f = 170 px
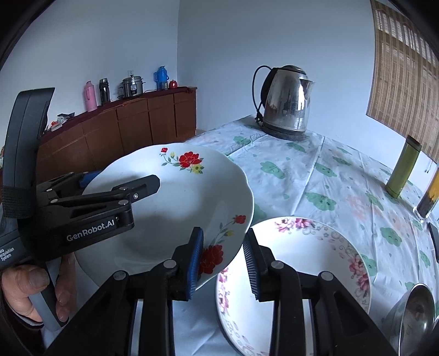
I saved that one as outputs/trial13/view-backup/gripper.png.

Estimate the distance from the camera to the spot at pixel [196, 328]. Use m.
Approximately 0.12 m.
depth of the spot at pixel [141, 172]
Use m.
Approximately 0.18 m.
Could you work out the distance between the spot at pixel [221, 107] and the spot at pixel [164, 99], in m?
0.75 m or so.
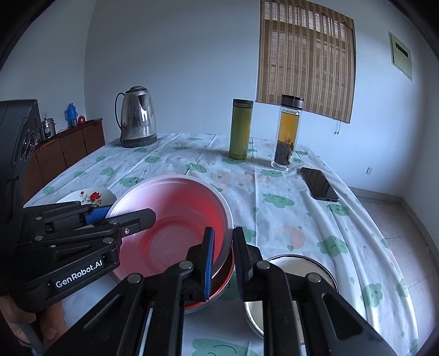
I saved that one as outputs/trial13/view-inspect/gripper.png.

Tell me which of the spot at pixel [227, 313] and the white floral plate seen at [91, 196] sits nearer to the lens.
Closer: the spot at pixel [227, 313]
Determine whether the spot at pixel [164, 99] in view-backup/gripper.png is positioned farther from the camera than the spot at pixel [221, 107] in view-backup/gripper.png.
No
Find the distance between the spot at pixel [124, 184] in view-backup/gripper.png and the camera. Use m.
Looks like 0.13 m.
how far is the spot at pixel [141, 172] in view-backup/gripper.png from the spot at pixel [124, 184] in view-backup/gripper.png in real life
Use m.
Estimated: 0.06 m.
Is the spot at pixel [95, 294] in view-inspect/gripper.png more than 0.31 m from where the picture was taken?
No
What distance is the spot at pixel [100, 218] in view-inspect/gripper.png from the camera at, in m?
0.12 m.
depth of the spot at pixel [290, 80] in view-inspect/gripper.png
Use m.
The depth is 1.41 m.
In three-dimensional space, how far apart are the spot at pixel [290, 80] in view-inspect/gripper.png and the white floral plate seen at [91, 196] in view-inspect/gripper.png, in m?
I'd say 1.91 m.
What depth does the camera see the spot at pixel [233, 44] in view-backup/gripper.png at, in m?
I'd say 1.43 m.
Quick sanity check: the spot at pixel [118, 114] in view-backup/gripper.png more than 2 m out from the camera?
No
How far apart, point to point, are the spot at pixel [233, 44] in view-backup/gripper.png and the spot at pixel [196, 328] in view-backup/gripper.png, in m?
Roughly 2.25 m in a straight line.
